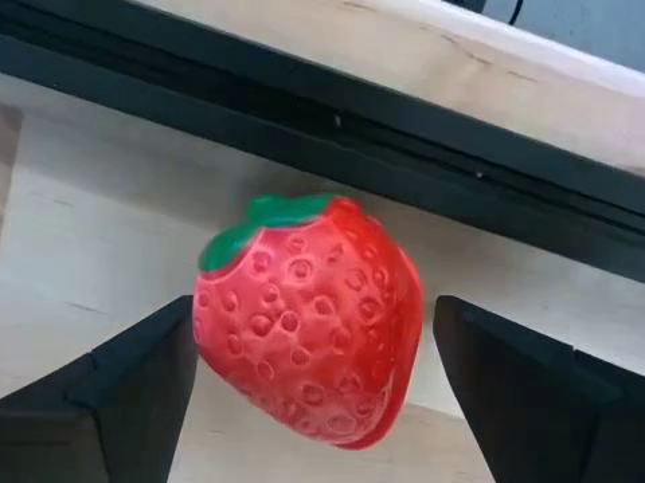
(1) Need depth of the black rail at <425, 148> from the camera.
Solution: About 90 mm.
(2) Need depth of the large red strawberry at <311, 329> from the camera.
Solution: About 72 mm.
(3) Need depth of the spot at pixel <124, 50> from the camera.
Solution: About 81 mm.
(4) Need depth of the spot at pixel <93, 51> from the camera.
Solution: About 80 mm.
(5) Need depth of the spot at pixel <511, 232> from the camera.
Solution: About 100 mm.
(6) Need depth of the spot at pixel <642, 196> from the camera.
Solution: About 92 mm.
